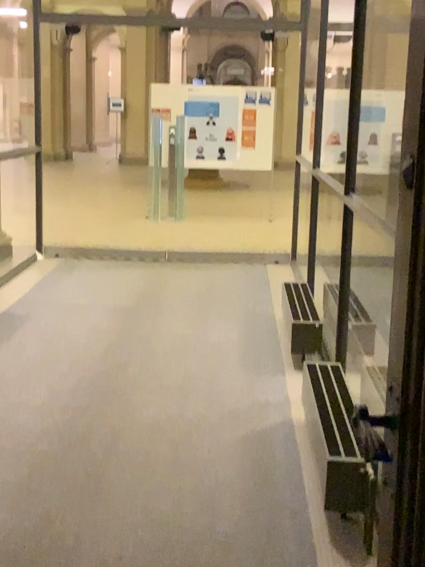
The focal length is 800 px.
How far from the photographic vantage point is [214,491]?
348 cm

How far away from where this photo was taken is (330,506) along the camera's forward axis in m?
3.21

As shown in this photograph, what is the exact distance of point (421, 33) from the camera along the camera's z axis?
1302mm

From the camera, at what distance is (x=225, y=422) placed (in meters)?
4.20

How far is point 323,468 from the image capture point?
3322mm

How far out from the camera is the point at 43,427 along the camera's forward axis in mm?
4068

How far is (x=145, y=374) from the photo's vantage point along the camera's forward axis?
15.9ft

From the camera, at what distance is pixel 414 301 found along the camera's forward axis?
1.33 metres

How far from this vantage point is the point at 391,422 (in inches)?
57.7
